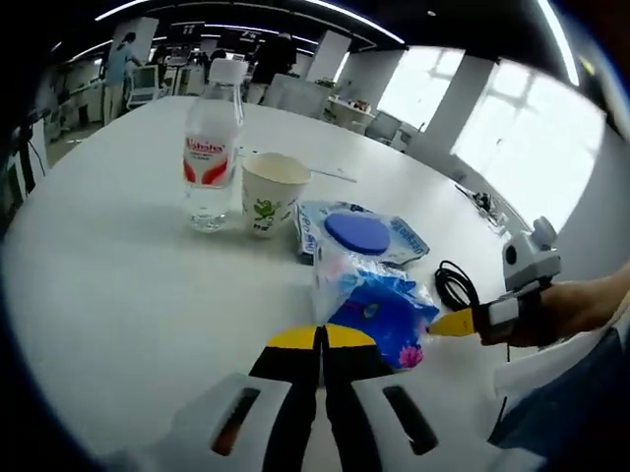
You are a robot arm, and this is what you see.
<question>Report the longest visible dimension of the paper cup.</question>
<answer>90 mm.</answer>
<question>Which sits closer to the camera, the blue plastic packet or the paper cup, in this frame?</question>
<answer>The blue plastic packet.</answer>
